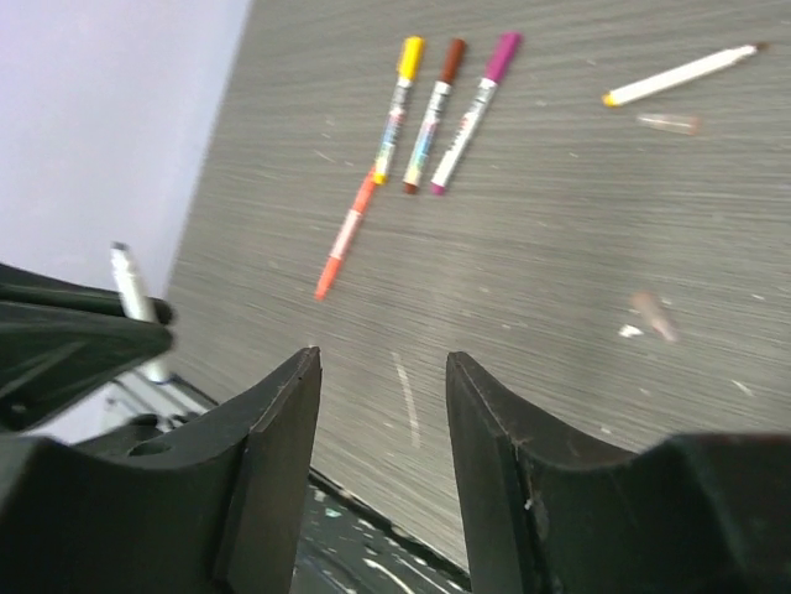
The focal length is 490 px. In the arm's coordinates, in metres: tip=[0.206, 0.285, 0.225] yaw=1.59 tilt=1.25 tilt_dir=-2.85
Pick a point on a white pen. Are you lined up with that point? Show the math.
White pen: pixel (726, 58)
Spot straight below the gripper: (592, 403)
Error right in the picture ≈ 0.105 m
Error up in the picture ≈ 0.198 m
Picture right, in the arm's axes = (cos(yaw), sin(yaw)) = (cos(1.59), sin(1.59)) = (-0.019, 1.000)
Picture up, in the arm's axes = (-sin(yaw), cos(yaw)) = (-1.000, -0.019)
Move = error right × picture right + error up × picture up = 0.105 × (-0.019, 1.000) + 0.198 × (-1.000, -0.019) = (-0.200, 0.101) m
New position = tip + move = (0.206, 0.285) + (-0.200, 0.101) = (0.006, 0.386) m
Length of the move = √((-0.200)² + 0.101²) = 0.224 m
Lined up (within 0.02 m)? 0.224 ≥ 0.02, so no
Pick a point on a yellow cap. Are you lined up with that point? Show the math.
Yellow cap: pixel (413, 46)
Spot straight below the gripper: (592, 403)
Error right in the picture ≈ -0.115 m
Error up in the picture ≈ 0.327 m
Picture right, in the arm's axes = (cos(yaw), sin(yaw)) = (cos(1.59), sin(1.59)) = (-0.019, 1.000)
Picture up, in the arm's axes = (-sin(yaw), cos(yaw)) = (-1.000, -0.019)
Move = error right × picture right + error up × picture up = -0.115 × (-0.019, 1.000) + 0.327 × (-1.000, -0.019) = (-0.325, -0.121) m
New position = tip + move = (0.206, 0.285) + (-0.325, -0.121) = (-0.119, 0.164) m
Length of the move = √((-0.325)² + (-0.121)²) = 0.347 m
Lined up (within 0.02 m)? 0.347 ≥ 0.02, so no
